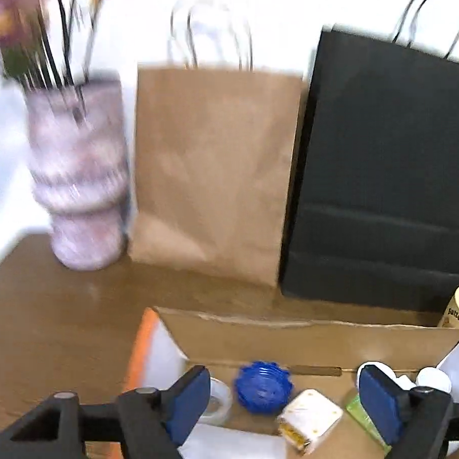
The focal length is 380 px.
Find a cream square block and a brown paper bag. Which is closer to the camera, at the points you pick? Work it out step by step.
Cream square block: pixel (310, 420), depth ≈ 30.4 cm
Brown paper bag: pixel (212, 166), depth ≈ 43.2 cm
Comparison: 30.4 < 43.2
Closer: cream square block
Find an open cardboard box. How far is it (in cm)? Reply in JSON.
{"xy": [313, 337], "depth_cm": 35.9}
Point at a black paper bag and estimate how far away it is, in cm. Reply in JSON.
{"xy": [404, 171], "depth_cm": 39.2}
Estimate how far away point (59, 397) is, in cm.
8.7
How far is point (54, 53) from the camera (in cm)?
32.5
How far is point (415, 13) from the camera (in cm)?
36.5
